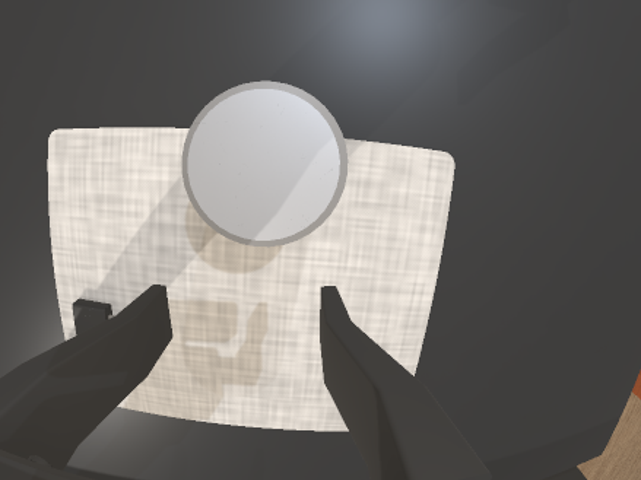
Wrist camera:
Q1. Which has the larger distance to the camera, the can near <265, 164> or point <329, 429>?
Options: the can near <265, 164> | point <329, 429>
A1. point <329, 429>

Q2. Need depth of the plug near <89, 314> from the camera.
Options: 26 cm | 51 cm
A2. 26 cm

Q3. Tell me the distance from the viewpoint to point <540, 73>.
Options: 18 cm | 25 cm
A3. 25 cm

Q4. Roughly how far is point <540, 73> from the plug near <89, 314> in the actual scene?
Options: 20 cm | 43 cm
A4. 43 cm

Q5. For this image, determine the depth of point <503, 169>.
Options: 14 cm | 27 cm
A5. 27 cm

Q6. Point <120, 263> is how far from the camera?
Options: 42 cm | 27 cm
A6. 27 cm

